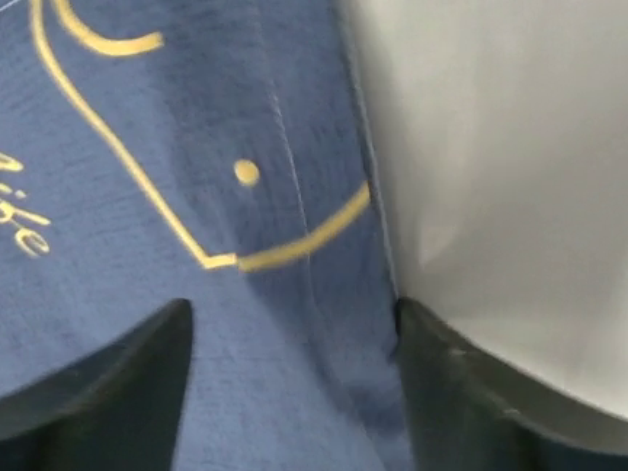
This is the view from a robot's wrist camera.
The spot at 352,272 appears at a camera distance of 0.14 m.
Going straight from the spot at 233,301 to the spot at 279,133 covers 0.06 m.
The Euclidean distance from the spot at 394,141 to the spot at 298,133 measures 0.02 m.
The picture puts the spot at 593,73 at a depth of 0.10 m.
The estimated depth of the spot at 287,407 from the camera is 0.17 m.
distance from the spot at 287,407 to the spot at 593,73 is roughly 0.12 m
